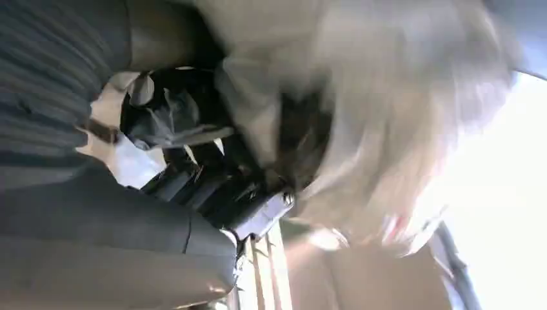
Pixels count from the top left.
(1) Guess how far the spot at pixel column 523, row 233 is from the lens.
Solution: It's about 159.6 centimetres away.
